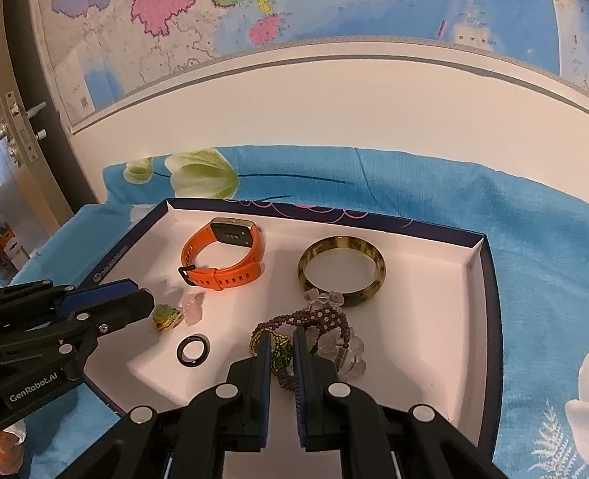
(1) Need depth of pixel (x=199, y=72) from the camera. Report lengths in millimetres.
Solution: approximately 263 mm
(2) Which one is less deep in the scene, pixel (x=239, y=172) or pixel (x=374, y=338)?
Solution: pixel (x=374, y=338)
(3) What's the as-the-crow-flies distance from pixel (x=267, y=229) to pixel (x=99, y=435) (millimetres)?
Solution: approximately 207 mm
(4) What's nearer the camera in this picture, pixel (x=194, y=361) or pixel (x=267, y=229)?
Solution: pixel (x=194, y=361)
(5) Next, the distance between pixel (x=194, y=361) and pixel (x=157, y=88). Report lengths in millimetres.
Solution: approximately 338 mm
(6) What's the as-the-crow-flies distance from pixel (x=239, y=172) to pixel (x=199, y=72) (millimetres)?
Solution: approximately 135 mm
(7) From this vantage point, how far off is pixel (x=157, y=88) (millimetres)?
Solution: approximately 293 mm
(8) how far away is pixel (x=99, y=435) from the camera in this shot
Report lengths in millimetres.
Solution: approximately 109 mm
